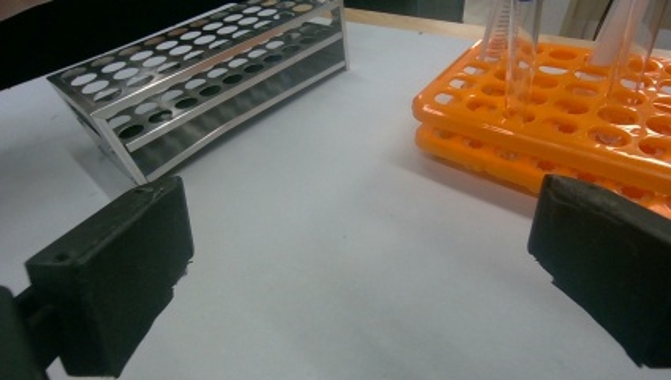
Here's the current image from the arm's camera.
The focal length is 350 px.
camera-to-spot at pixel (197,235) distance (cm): 23.1
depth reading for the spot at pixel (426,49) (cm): 39.4
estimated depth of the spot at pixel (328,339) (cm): 17.0
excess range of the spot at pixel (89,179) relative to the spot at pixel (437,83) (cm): 5.3
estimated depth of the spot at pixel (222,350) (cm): 17.2
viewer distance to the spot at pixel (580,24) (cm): 125.9
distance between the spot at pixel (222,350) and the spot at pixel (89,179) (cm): 21.4
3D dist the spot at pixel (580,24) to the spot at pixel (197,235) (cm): 156.8
